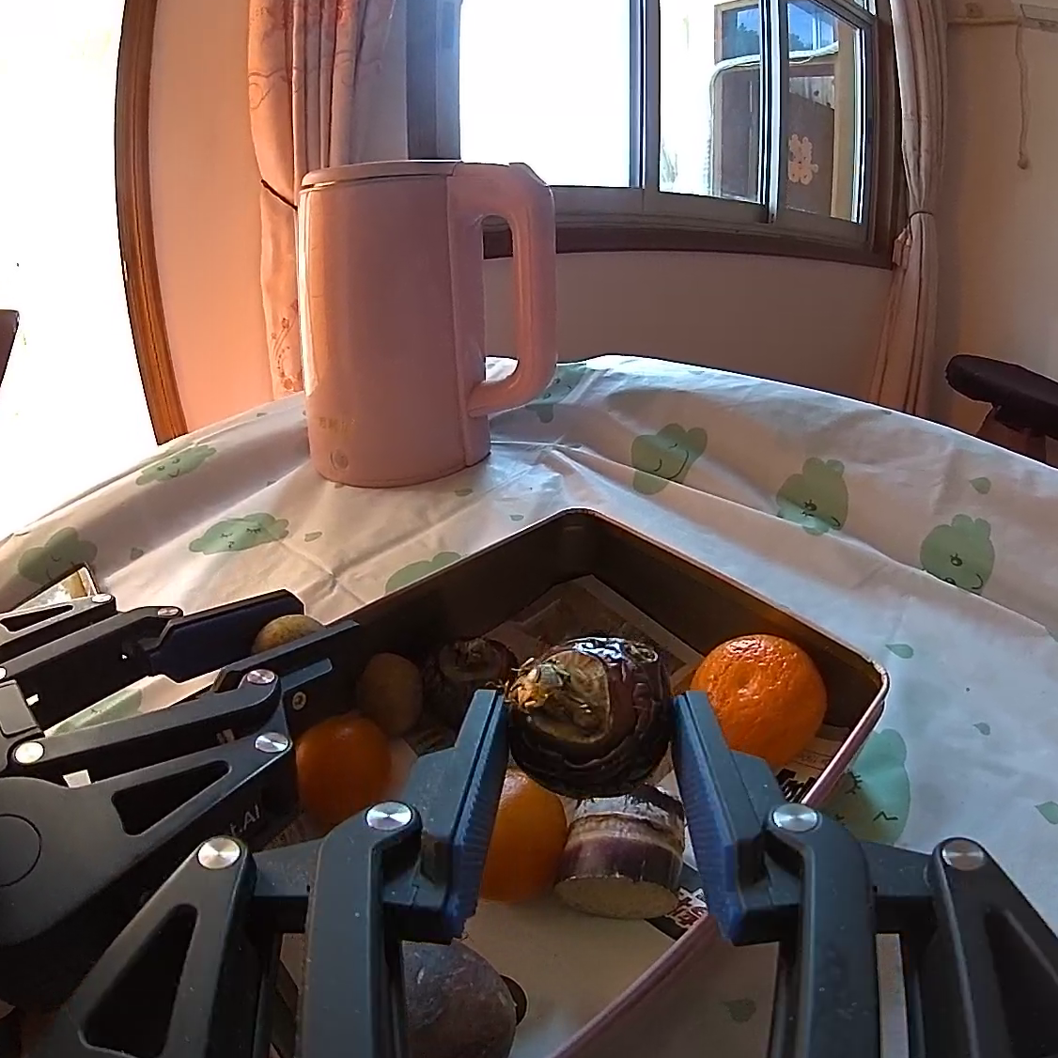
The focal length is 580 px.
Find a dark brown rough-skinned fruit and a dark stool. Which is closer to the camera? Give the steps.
Dark brown rough-skinned fruit: at (591, 721), depth ≈ 10.9 cm
Dark stool: at (1035, 411), depth ≈ 138.5 cm
Depths: 10.9 < 138.5
Closer: dark brown rough-skinned fruit
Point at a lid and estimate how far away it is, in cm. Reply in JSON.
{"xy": [382, 169], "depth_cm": 26.5}
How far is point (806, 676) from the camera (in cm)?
17.3
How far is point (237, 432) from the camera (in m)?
0.391
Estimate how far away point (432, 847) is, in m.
0.073
